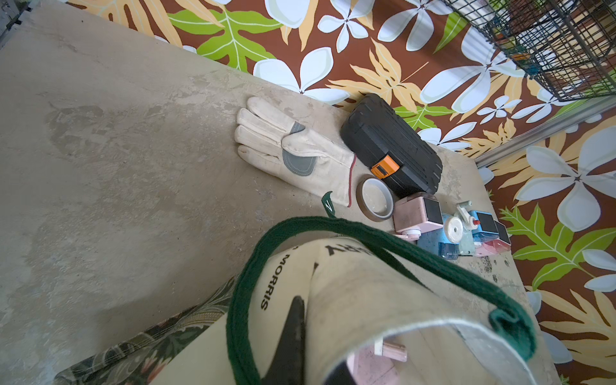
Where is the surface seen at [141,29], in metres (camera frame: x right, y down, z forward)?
(-0.288, -0.263, 0.375)

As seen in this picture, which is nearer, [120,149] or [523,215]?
[120,149]

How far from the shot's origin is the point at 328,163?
1.422 ft

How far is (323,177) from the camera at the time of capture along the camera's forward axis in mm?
417

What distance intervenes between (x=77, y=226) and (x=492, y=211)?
3.158 feet

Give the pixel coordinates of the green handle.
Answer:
[240, 300]

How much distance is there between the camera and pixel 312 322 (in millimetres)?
73

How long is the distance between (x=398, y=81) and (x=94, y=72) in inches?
21.83

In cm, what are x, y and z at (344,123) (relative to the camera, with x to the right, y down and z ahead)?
(8.4, -14.0, 48.2)

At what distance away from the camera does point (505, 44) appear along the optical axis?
28.4cm

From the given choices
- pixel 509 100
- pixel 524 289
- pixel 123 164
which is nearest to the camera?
pixel 123 164

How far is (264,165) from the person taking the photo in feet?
1.190

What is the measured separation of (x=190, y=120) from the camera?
0.347 meters

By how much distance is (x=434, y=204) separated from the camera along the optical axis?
0.420m

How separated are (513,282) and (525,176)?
0.325m

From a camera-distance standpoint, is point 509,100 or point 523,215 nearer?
point 509,100

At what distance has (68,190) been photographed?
0.248 m

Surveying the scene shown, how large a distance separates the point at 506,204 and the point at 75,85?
3.595ft
